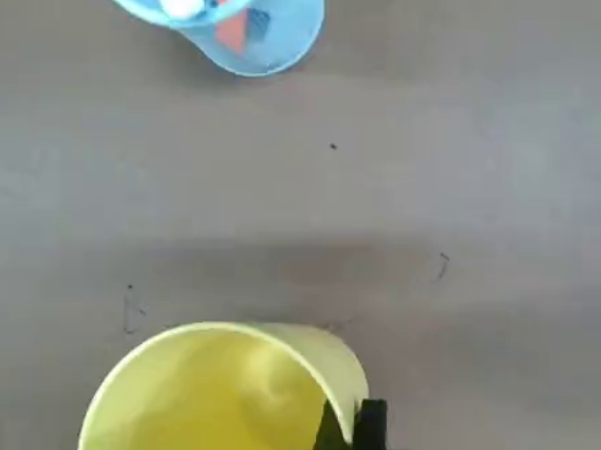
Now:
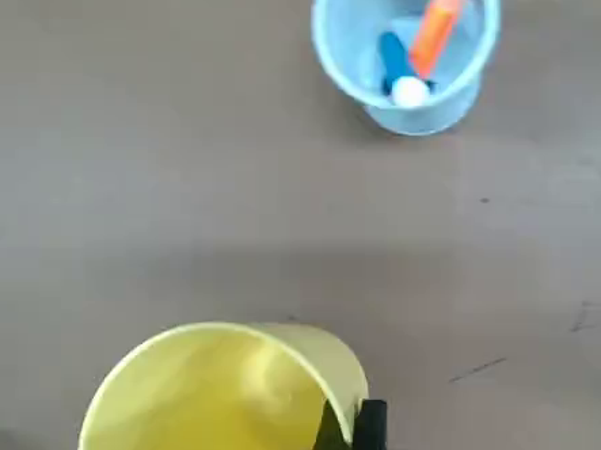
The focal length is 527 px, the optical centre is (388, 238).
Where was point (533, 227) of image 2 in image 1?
[391, 173]
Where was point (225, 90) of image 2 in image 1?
[45, 33]
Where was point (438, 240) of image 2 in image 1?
[290, 193]
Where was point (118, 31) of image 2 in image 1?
out of view
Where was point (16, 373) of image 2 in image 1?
out of view
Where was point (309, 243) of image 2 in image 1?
[150, 203]
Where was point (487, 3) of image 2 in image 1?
out of view
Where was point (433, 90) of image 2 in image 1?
[268, 21]
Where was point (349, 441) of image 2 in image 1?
on the gripper
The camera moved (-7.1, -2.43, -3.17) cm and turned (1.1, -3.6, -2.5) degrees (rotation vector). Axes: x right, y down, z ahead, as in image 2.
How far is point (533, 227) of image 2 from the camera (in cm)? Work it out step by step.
In image 1: (391, 173)
Lens distortion: small
With the camera's turn undone = (391, 173) rotated by (-1.1, 3.6, 2.5) degrees = (427, 184)
Parallax in x = 427 - 533 = -106 px
Pixels from centre = 427 - 388 = 39 px
Depth = (focal length × move right - pixels from centre × move ahead) / parallax = (527 × (-7.1) - 39 × (-3.17)) / (-106) = (-3741.7 - (-123.63)) / (-106) = -3618.07 / (-106) = 34.1 cm
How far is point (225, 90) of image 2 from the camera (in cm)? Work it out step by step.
In image 1: (45, 33)
Lens distortion: small
With the camera's turn undone = (45, 33) rotated by (-1.1, 3.6, 2.5) degrees = (101, 38)
Parallax in x = 101 - 225 = -124 px
Pixels from centre = 101 - 388 = -287 px
Depth = (focal length × move right - pixels from centre × move ahead) / parallax = (527 × (-7.1) - (-287) × (-3.17)) / (-124) = (-3741.7 - 909.79) / (-124) = -4651.49 / (-124) = 37.5 cm
